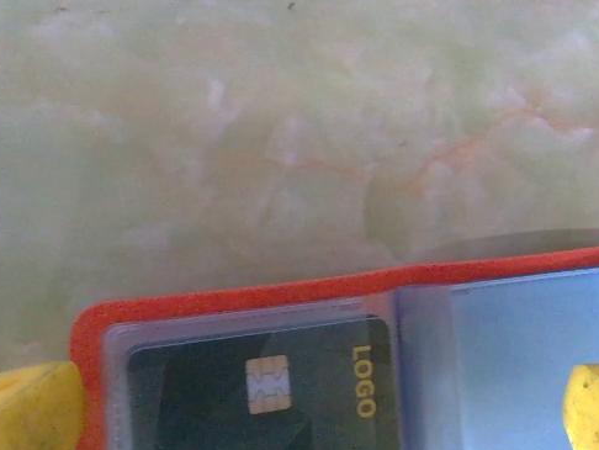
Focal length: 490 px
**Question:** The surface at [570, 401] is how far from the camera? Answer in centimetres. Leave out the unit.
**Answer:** 9.0

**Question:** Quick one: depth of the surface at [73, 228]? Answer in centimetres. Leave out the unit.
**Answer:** 10.3

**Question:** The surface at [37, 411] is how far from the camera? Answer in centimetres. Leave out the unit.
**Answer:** 8.2

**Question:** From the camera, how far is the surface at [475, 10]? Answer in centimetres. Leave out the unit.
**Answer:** 12.8

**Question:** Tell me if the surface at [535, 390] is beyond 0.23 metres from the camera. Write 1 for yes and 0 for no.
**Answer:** 0

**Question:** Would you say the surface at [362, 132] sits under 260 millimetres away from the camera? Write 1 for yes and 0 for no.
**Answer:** 1

